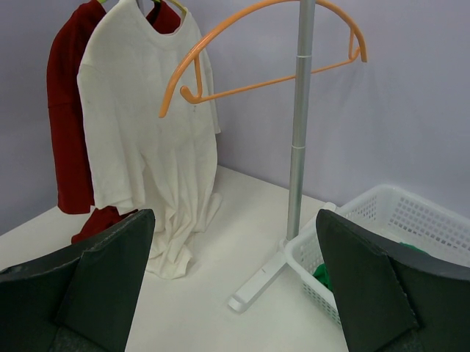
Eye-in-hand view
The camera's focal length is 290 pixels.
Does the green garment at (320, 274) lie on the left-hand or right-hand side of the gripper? Right for the green garment at (320, 274).
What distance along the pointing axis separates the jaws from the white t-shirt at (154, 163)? 11.7 in from the fingertips.
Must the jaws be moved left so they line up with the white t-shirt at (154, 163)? yes
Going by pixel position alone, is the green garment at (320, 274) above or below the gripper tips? In the picture, the green garment at (320, 274) is below the gripper tips.
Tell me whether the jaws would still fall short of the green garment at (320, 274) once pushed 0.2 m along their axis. no
